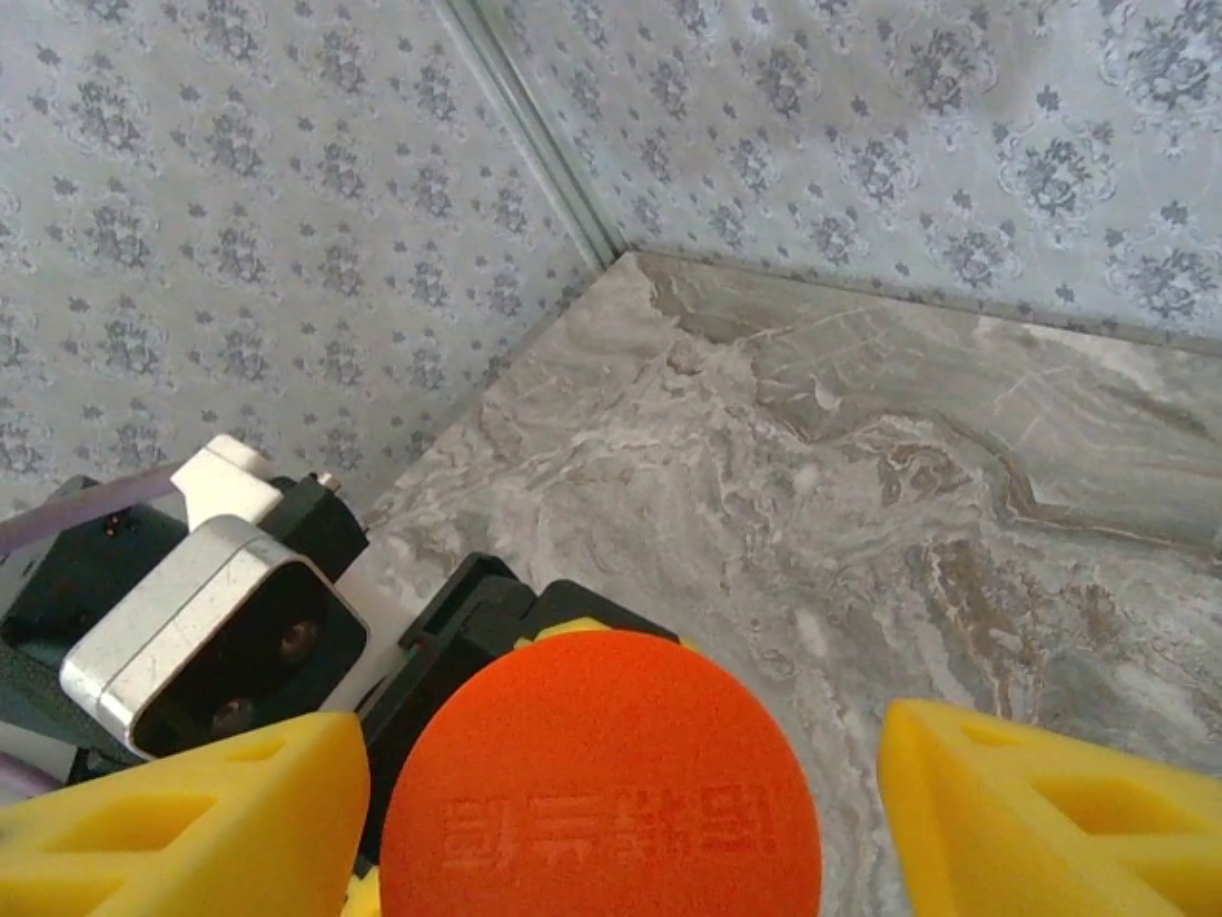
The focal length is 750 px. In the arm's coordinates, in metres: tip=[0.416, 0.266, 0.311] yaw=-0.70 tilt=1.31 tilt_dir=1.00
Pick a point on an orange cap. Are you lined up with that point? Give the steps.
Orange cap: at (600, 774)
Where the gripper would land if it went straight down: (622, 741)
Gap right in the image ≈ 0.000 m
Gap up in the image ≈ -0.006 m
Image right, in the arm's axes = (cos(yaw), sin(yaw)) = (cos(-0.70), sin(-0.70)) = (0.765, -0.644)
Image up, in the arm's axes = (-sin(yaw), cos(yaw)) = (0.644, 0.765)
Move = gap right * image right + gap up * image up = 0.000 * (0.765, -0.644) + (-0.006) * (0.644, 0.765) = (-0.004, -0.005) m
New position = tip + move = (0.416, 0.266) + (-0.004, -0.005) = (0.412, 0.261) m
Distance to move = sqrt((-0.004)^2 + (-0.005)^2) = 0.006 m
Lined up (within 0.02 m)? 0.006 < 0.02, so yes
